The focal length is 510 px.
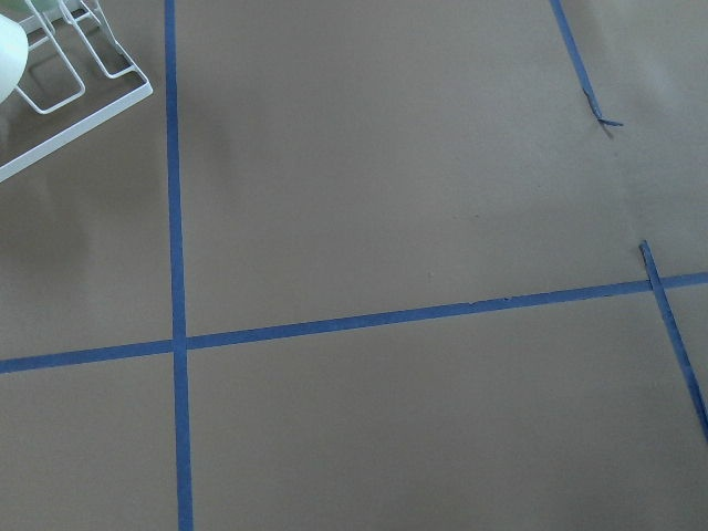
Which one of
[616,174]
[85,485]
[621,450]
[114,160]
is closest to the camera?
[85,485]

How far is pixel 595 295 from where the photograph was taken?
43.6 centimetres

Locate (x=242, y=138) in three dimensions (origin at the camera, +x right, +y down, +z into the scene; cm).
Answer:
(-10.0, -11.7, 46.2)

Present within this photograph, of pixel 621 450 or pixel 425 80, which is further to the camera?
pixel 425 80

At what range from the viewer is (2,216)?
0.422 m

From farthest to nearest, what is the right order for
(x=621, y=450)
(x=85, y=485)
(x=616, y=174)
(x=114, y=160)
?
(x=616, y=174) → (x=114, y=160) → (x=621, y=450) → (x=85, y=485)

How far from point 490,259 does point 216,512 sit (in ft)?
0.952

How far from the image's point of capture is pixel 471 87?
50.0cm

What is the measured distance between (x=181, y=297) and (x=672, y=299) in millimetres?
411

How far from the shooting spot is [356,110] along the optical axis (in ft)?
1.579

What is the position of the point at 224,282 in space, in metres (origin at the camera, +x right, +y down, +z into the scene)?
(-0.106, 0.012, 0.417)

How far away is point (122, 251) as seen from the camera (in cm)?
41.9

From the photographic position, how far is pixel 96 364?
15.31 inches

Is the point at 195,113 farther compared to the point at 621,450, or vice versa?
the point at 195,113

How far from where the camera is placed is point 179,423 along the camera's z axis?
1.244 ft

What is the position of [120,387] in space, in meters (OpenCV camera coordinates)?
(-0.175, 0.089, 0.384)

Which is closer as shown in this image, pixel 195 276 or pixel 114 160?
pixel 195 276

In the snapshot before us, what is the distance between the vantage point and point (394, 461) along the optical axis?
0.381 meters

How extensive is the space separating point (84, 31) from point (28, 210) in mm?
184

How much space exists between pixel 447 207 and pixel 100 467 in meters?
0.340

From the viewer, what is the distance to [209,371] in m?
0.393

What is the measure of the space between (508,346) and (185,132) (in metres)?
0.335

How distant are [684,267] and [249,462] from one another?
40.1 centimetres
